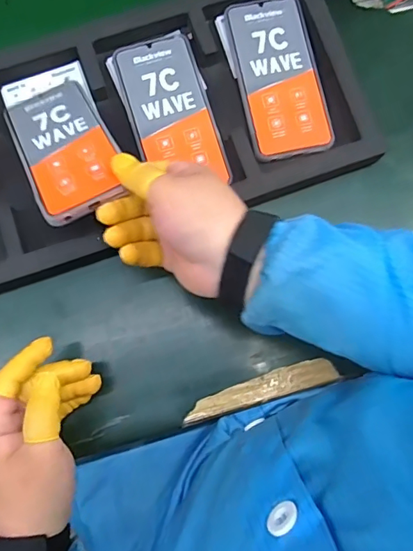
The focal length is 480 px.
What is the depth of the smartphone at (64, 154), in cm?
42.5
